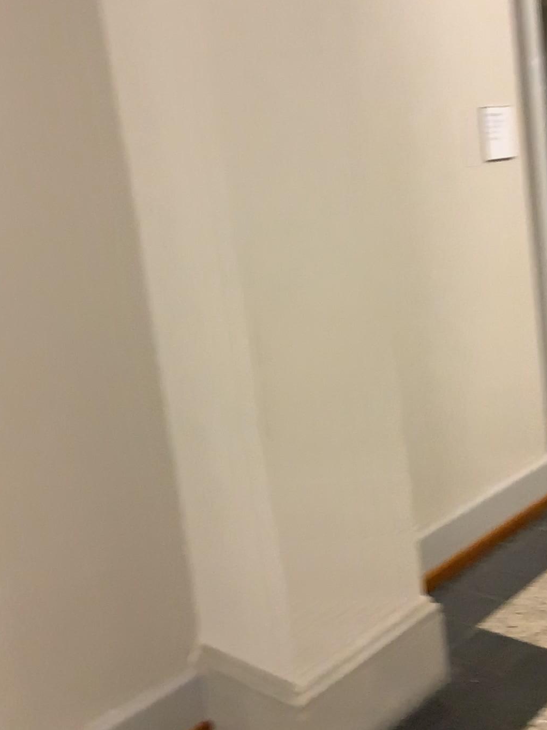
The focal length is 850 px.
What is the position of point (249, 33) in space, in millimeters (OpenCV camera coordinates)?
(-54, -759, 1921)

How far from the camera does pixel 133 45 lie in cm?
212

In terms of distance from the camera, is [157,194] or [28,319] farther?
[157,194]

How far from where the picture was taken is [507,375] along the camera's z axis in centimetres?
345

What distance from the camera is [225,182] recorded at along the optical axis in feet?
6.49

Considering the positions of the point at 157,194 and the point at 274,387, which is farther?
the point at 157,194

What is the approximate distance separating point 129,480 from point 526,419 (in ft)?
6.47

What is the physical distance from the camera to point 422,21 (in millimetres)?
2957

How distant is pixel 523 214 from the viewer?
3480 millimetres

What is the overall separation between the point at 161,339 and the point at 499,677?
1392 mm

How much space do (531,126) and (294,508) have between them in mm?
2145

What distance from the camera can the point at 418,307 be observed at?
278cm

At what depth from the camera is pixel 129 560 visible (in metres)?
2.26

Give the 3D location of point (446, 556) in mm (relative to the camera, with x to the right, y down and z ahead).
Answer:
(645, 710, 3189)

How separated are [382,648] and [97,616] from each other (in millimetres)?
759

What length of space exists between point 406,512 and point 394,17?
5.40ft

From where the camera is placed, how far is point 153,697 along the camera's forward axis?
7.60 ft

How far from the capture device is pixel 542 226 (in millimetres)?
3560

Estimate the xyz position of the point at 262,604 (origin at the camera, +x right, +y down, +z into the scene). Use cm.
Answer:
(-3, 63, 227)

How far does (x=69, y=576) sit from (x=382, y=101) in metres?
1.46

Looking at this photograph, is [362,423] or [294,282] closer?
[294,282]
